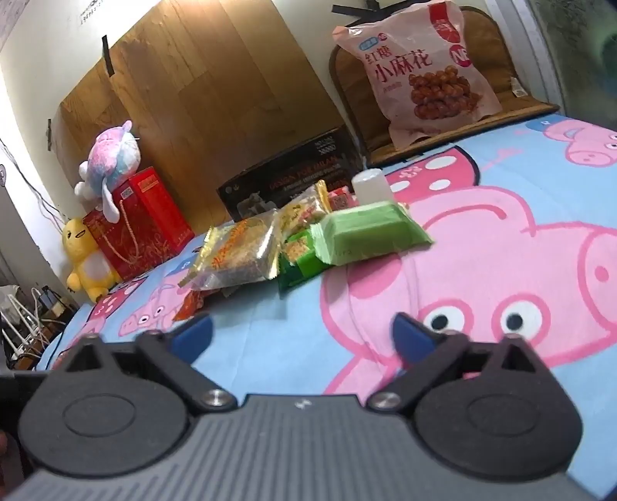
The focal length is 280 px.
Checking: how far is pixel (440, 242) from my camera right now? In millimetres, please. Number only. 175
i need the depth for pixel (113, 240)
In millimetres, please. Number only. 543
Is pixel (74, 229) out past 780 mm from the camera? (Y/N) N
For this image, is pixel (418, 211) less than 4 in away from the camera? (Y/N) N
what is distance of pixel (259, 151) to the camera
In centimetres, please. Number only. 53.4
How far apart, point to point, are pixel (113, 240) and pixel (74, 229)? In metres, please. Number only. 0.126
